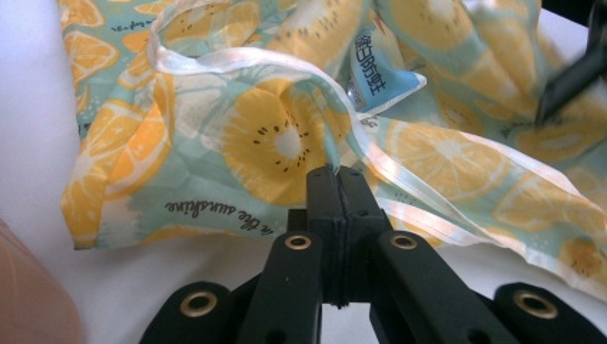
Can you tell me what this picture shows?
A black gripper is at a fruit-patterned bag or cloth with white edging, with a small blue and white packet resting on it, all on a white surface.
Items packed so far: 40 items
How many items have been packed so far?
40 items
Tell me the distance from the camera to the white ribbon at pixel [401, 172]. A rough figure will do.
12 cm or so.
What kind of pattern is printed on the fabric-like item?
It has a print of yellow and orange fruit slices on a pale green background.
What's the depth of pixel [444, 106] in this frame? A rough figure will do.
Pixel [444, 106] sits about 21 cm away.
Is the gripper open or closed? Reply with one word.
Closed
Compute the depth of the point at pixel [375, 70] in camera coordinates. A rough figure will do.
19 cm or so.
